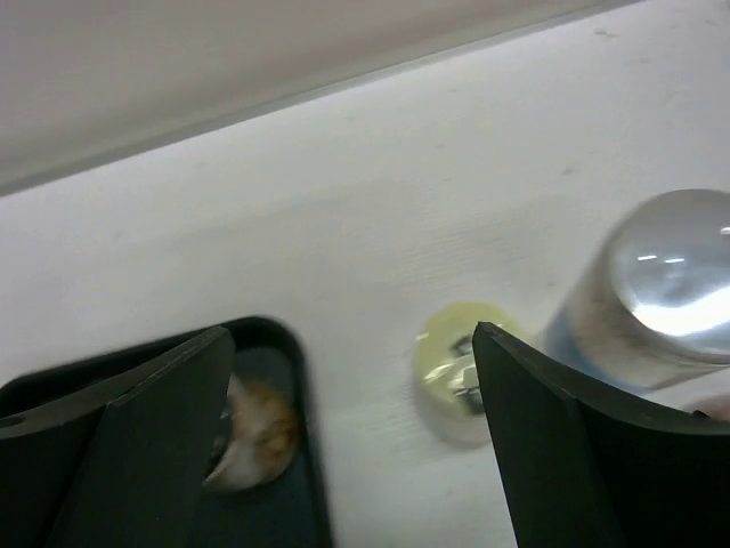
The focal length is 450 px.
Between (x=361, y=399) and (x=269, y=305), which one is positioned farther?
(x=269, y=305)

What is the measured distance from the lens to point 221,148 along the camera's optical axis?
1.289ft

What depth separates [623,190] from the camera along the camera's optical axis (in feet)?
1.029

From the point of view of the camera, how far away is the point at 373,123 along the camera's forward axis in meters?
0.374

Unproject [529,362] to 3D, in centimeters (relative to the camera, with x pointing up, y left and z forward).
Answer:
(-2.0, -3.8, 10.5)

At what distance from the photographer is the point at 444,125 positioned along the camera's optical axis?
361 millimetres

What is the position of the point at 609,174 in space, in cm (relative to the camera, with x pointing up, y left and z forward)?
(7.5, -17.5, 32.0)

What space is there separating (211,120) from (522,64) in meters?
0.278

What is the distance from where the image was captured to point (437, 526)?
10.08 inches

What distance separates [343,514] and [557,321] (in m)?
0.168

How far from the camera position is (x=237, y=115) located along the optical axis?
1.334 ft

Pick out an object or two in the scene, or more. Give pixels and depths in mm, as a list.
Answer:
- yellow-capped bottle (451,368): 183 mm
- silver-capped bottle (656,285): 138 mm

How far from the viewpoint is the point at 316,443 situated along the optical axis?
264 mm

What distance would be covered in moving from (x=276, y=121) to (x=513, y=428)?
35.3 cm

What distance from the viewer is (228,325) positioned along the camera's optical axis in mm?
301

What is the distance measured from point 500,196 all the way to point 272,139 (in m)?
0.198

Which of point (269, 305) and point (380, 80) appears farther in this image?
point (380, 80)

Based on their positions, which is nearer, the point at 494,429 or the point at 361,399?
the point at 494,429
